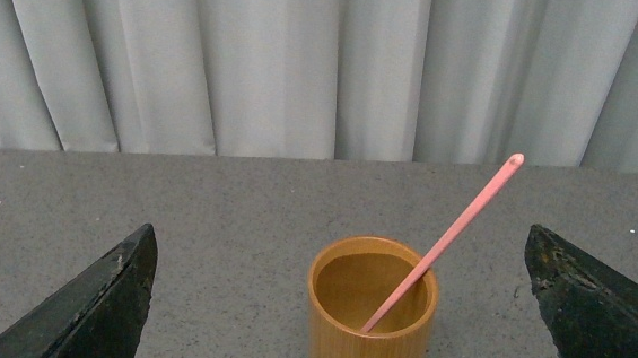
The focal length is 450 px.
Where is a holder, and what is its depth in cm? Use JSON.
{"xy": [370, 346], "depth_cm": 26.2}
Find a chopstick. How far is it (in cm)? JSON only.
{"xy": [448, 238], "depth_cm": 27.5}
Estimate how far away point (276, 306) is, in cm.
42.4
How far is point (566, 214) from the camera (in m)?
0.54
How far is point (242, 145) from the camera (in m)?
0.65
